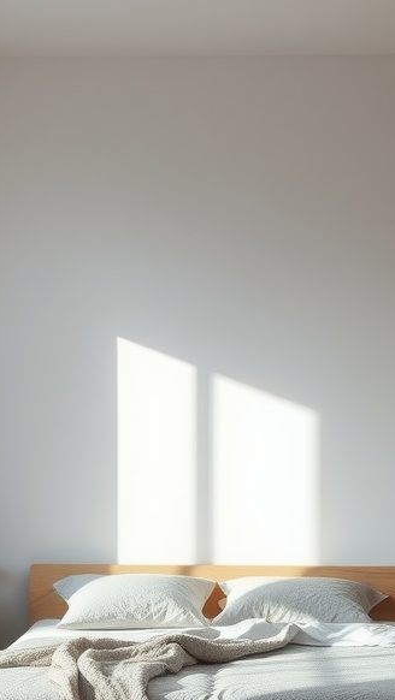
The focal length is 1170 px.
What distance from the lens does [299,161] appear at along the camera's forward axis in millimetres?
5154

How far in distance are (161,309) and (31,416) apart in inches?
29.1

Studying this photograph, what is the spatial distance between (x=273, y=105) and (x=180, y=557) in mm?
2009

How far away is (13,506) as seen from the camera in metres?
5.08

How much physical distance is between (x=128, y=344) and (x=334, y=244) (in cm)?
99

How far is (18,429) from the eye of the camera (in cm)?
510

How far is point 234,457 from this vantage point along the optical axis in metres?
5.05

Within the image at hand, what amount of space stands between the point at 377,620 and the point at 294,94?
7.50ft

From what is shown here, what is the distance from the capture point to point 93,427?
5085 millimetres

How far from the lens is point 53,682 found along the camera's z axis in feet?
11.3

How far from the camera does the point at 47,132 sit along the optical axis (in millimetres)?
5201

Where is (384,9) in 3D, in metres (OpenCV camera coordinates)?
(0.72, -1.32, 4.66)

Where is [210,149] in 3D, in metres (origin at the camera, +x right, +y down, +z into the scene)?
(0.05, -0.87, 5.17)

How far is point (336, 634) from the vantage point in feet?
13.6

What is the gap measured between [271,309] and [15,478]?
134 cm

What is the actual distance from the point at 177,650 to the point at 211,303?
1.82 meters

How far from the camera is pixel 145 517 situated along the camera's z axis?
16.5 ft

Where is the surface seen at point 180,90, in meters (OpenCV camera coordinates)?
(-0.08, -1.13, 5.20)
